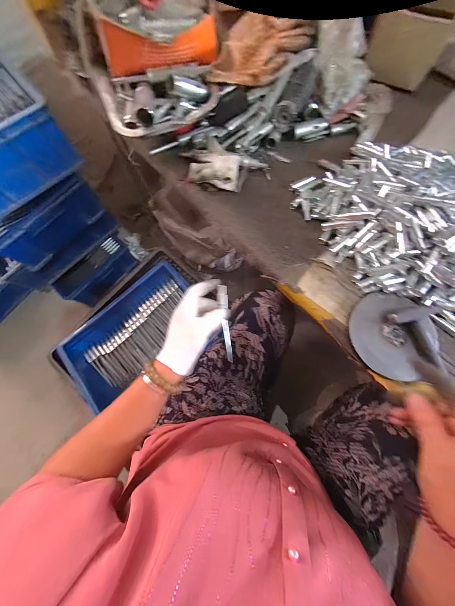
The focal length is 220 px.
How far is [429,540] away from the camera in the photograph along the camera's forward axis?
0.240m

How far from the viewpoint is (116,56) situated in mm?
336

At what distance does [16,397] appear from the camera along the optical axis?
99.4 cm

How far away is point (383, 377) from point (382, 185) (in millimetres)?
299

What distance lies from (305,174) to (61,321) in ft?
3.907

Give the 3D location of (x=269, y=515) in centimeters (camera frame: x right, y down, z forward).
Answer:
(4.5, 22.5, 23.2)

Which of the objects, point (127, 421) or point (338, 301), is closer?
point (127, 421)

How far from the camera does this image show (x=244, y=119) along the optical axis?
0.389 meters

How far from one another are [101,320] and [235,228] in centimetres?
43.3

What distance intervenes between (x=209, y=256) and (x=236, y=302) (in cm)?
36.9

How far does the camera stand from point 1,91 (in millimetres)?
506

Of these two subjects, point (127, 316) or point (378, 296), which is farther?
point (127, 316)

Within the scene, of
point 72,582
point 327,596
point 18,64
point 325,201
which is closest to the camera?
point 72,582

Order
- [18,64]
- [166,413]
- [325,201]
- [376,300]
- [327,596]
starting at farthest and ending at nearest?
[18,64]
[166,413]
[325,201]
[376,300]
[327,596]

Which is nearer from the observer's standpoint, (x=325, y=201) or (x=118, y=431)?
(x=118, y=431)

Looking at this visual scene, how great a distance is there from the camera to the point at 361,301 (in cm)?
33.5

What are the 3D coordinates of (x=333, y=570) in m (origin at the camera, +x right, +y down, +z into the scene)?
(0.101, 0.255, 0.208)

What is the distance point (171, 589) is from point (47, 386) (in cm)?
123.4

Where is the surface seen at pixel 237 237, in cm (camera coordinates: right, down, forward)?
(1.8, -10.9, 36.7)

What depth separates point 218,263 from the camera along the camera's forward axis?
3.088 ft

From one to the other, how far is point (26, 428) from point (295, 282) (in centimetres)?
141.7

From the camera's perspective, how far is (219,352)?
44.0 cm

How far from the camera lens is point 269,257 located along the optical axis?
354mm
